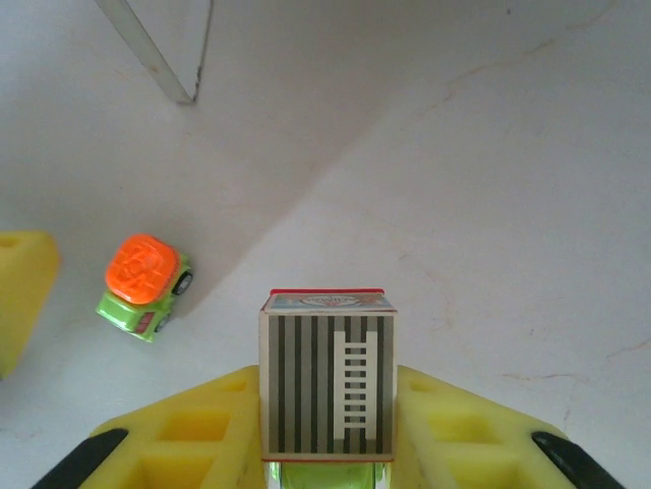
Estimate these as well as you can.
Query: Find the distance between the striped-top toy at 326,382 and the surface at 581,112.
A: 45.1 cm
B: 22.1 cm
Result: B
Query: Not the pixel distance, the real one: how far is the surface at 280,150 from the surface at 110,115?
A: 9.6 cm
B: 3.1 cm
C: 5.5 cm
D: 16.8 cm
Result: A
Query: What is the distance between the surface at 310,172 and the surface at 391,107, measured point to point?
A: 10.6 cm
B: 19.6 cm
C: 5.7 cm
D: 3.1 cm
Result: C
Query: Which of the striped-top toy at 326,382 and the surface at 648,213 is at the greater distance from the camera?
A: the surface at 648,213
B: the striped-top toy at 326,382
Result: A
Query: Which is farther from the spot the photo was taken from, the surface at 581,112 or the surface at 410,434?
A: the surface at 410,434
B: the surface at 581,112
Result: B
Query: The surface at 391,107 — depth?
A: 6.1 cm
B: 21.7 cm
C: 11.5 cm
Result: B
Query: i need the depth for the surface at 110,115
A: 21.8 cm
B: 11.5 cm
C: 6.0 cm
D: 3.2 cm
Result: A
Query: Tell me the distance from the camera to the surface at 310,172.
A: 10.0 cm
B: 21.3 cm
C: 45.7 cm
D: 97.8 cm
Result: B
